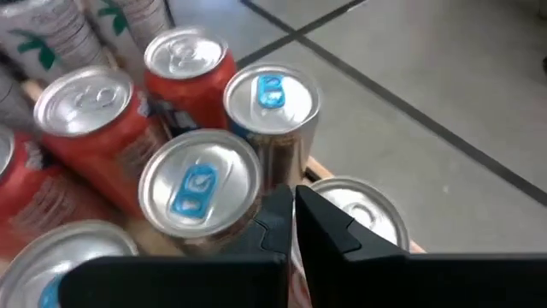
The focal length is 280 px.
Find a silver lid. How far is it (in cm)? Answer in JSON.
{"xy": [202, 174], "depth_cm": 12.3}
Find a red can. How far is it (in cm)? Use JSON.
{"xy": [189, 59], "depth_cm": 18.3}
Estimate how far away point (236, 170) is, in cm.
12.5
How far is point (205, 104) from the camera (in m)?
0.189
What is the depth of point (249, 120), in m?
0.141
